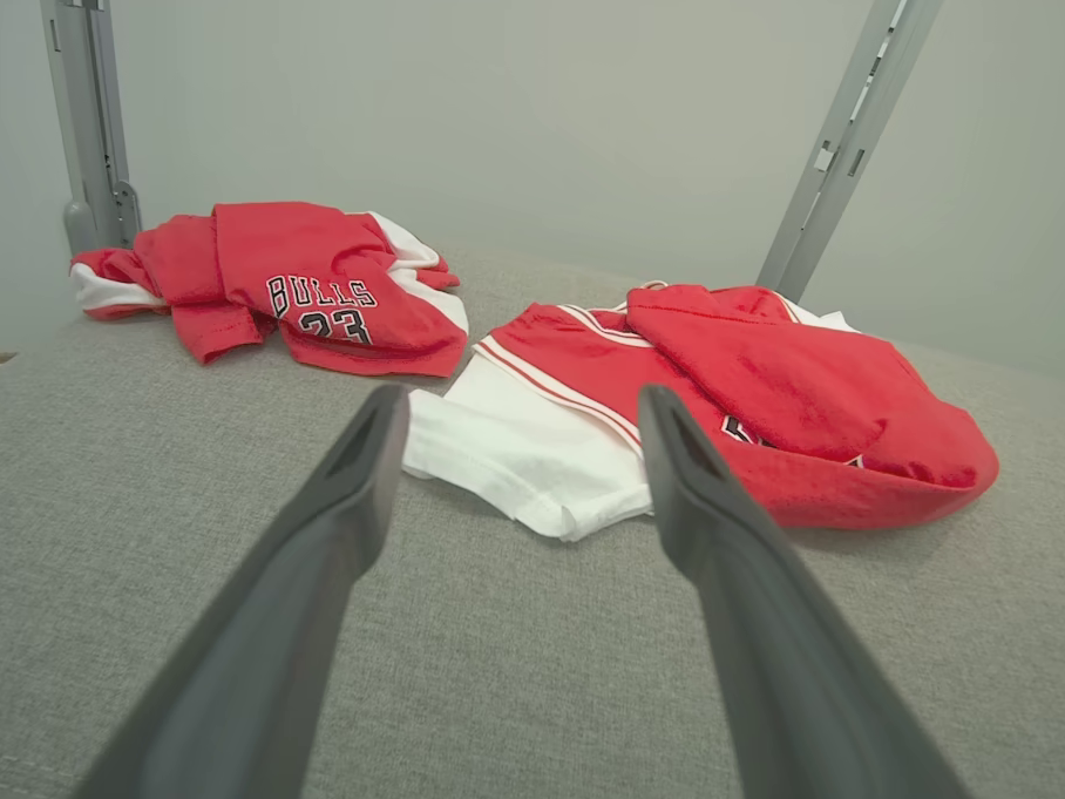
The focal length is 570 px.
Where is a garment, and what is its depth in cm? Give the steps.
Location: (298, 268)
Edges: (70, 269), (456, 297)
Size in the image = sqrt((456 - 70)**2 + (297 - 269)**2) = 387 px
Real size ~ 24.0 cm
Distance = focal length * real size / size in the image = 570 * 24.0 / 387 = 35.3 cm
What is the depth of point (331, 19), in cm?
72.8
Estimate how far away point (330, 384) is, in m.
0.315
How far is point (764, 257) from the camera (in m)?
0.828
